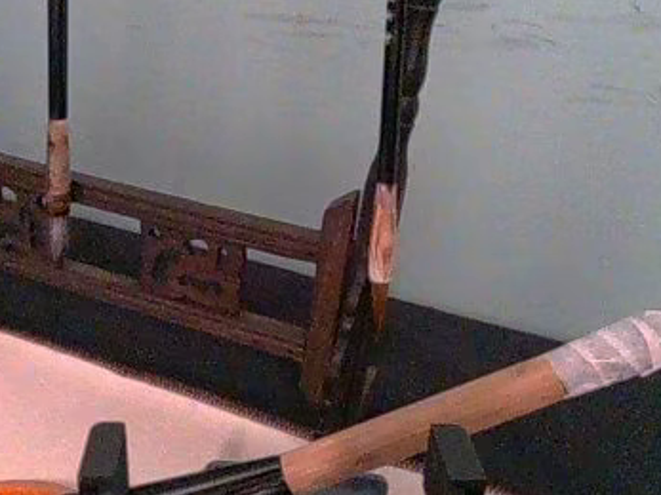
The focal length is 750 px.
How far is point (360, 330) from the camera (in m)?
0.287
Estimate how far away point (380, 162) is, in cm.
26.5
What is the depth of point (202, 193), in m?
0.506
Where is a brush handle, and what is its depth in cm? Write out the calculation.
Position in the image: (635, 347)
Opposite edges: (474, 380), (492, 424)
Span in pixels = sqrt((492 - 474)**2 + (424 - 380)**2) = 48 px
True span ~ 1.3 cm
Depth = focal length * true span / span in pixels = 750 * 1.3 / 48 = 20.3 cm
